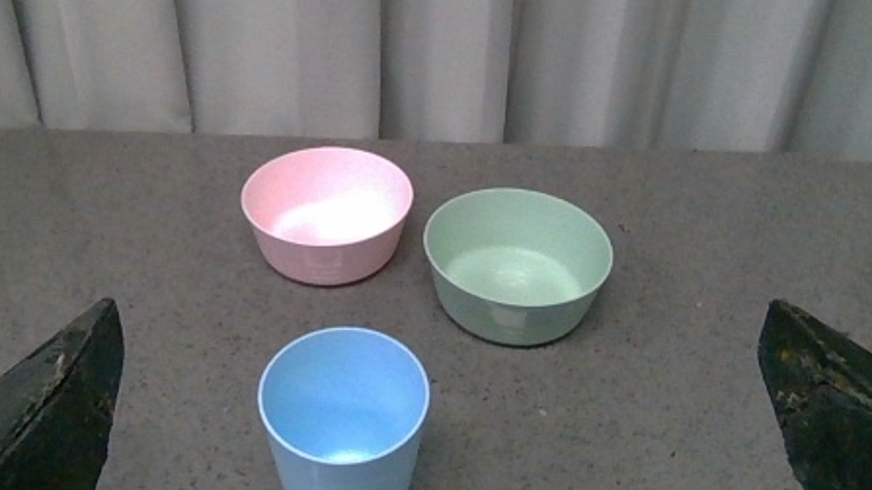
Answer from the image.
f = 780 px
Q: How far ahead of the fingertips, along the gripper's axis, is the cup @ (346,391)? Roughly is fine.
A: Roughly 8 in ahead of the tips.
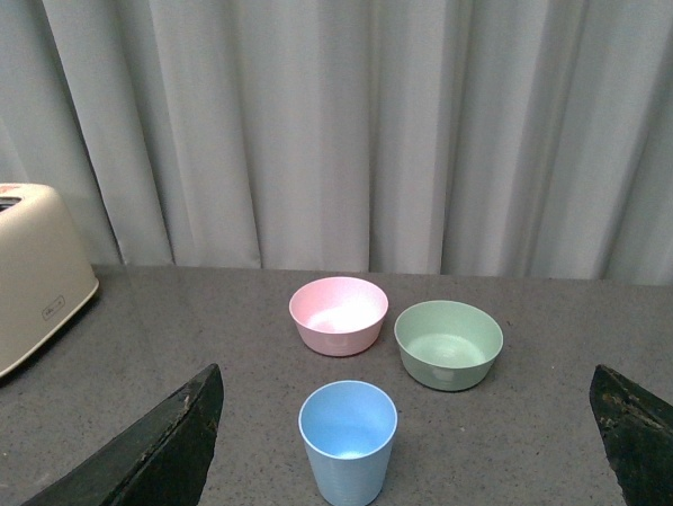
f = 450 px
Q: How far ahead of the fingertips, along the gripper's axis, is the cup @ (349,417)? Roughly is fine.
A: Roughly 8 in ahead of the tips.
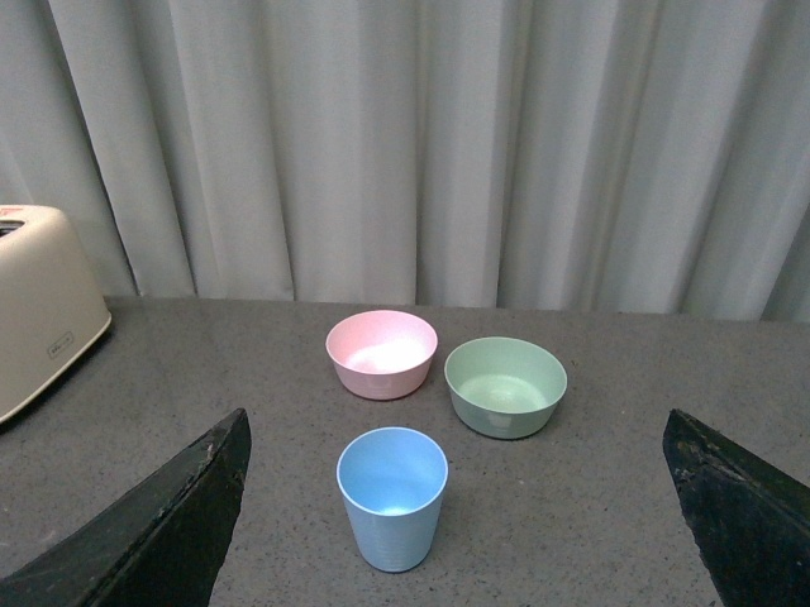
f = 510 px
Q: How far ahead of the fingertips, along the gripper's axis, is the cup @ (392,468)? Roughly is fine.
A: Roughly 8 in ahead of the tips.
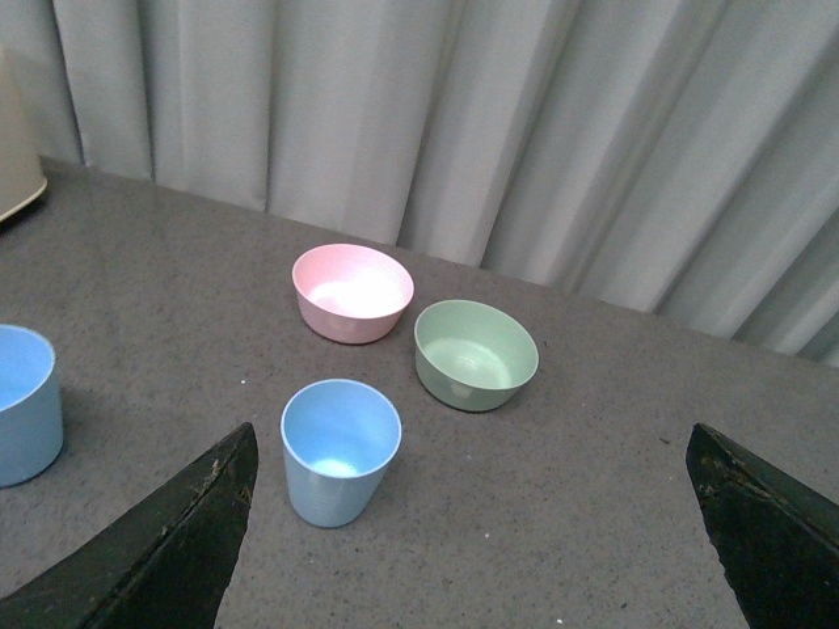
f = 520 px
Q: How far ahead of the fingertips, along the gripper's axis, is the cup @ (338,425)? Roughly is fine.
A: Roughly 9 in ahead of the tips.
